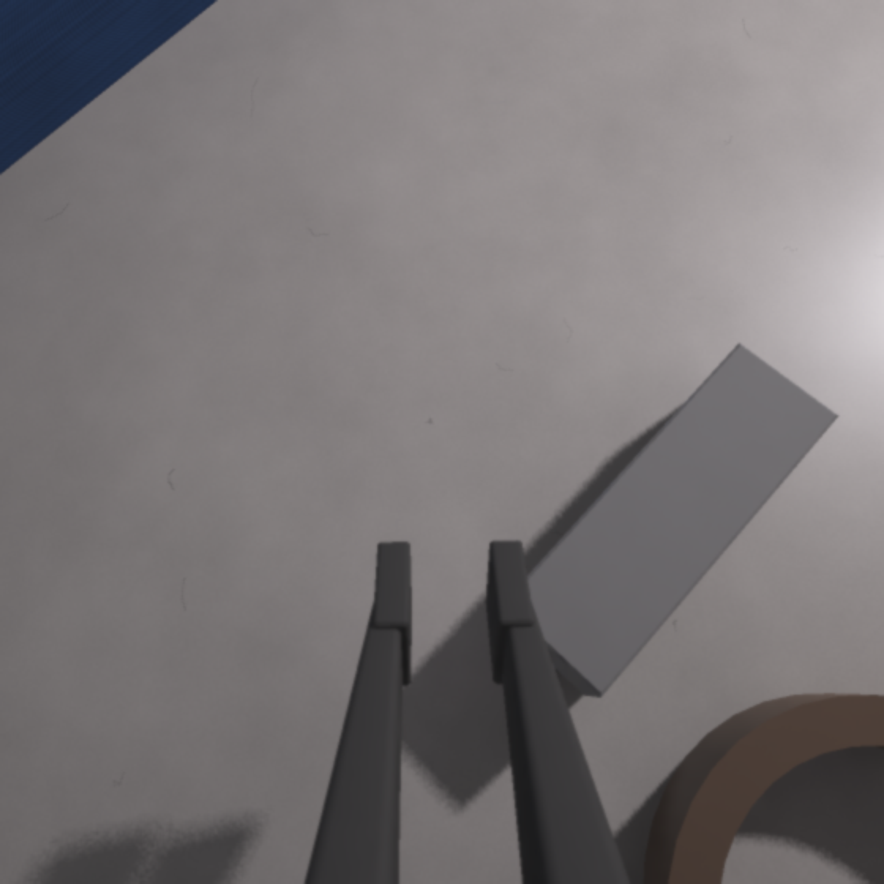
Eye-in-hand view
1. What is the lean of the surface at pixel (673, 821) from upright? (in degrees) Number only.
0
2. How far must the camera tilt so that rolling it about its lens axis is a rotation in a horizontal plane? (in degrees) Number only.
19
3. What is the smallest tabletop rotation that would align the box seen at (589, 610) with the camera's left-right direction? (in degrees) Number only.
46
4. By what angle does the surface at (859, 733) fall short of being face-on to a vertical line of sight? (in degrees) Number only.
0
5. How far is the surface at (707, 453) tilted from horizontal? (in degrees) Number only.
0
